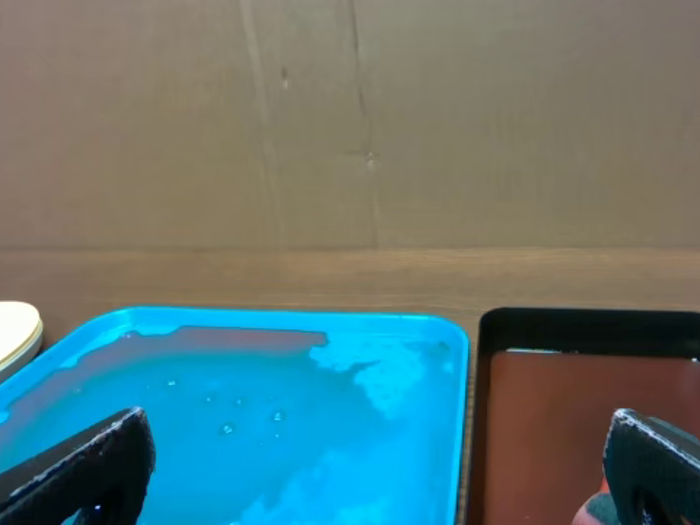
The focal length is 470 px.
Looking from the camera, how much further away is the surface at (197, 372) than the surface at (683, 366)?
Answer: ~85 mm
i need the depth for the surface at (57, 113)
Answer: ~730 mm
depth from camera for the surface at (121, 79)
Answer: ~676 mm
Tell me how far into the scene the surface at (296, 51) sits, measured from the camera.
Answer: ~590 mm
